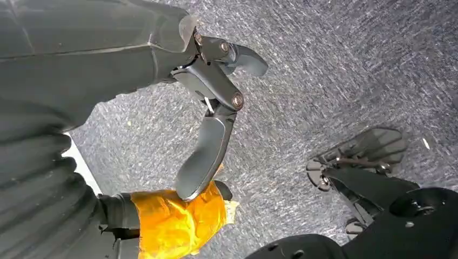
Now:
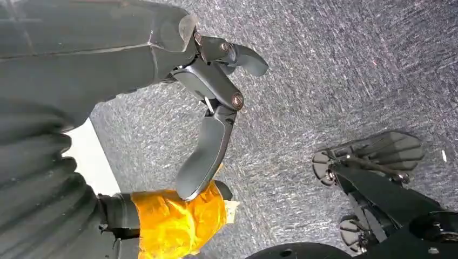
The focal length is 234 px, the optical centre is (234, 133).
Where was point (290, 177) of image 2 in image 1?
[288, 189]
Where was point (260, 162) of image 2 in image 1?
[257, 180]
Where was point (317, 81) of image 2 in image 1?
[296, 93]
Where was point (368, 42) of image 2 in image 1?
[334, 51]
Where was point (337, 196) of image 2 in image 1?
[337, 200]
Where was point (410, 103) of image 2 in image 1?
[384, 99]
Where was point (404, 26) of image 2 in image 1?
[362, 33]
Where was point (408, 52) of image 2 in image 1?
[371, 54]
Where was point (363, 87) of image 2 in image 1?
[339, 92]
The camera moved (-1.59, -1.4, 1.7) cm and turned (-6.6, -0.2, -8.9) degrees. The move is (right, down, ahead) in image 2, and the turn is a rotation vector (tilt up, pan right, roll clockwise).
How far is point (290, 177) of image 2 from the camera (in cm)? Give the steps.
In image 1: (288, 189)
Lens distortion: small
With the camera's turn undone = (288, 189) rotated by (6.6, 0.2, 8.9) degrees = (281, 169)
Shift in x = 281 - 290 = -9 px, too small to triangulate
Depth ≈ 49.1 cm
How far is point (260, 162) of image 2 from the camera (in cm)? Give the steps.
In image 1: (257, 180)
Lens distortion: small
With the camera's turn undone = (257, 180) rotated by (6.6, 0.2, 8.9) degrees = (252, 156)
Shift in x = 252 - 260 = -8 px, too small to triangulate
Depth ≈ 51.9 cm
